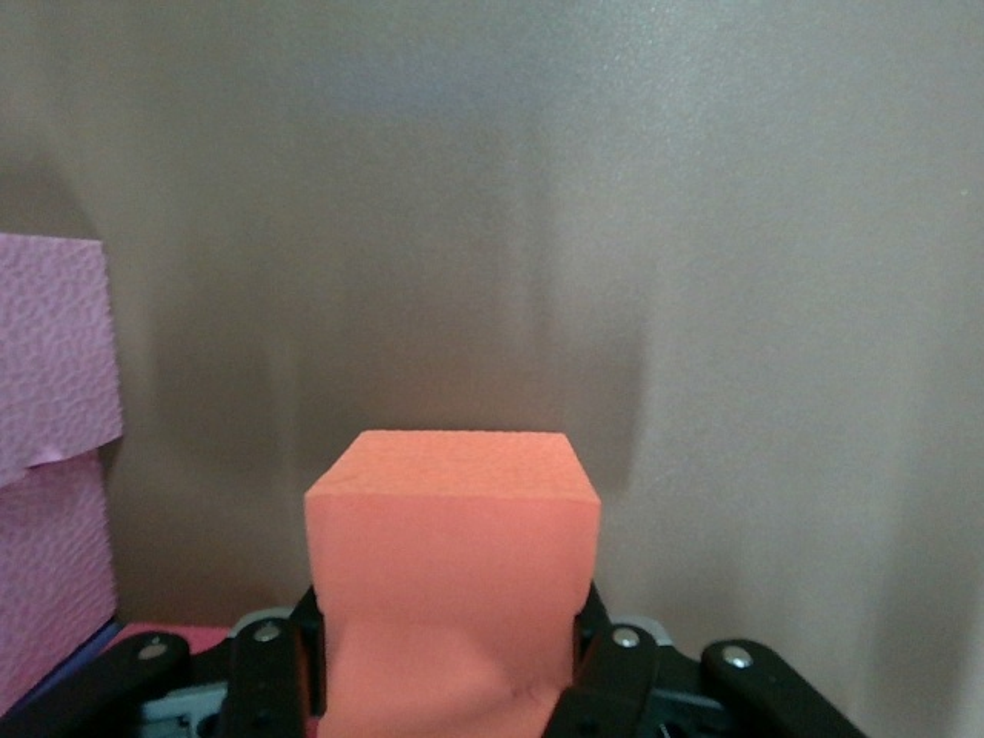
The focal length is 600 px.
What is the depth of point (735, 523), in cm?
18.2
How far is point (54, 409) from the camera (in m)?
0.16
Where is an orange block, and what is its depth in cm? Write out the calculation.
Pixel: (452, 538)
Opposite edges: (314, 584), (589, 584)
Span in the image = 589 - 314 = 275 px
Physical span ≈ 5.6 cm
Distance from the camera = focal length × physical span / span in the image = 600 × 5.6 / 275 = 12.2 cm
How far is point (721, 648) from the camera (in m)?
0.11
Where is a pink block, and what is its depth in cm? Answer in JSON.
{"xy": [56, 572], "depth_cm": 16.7}
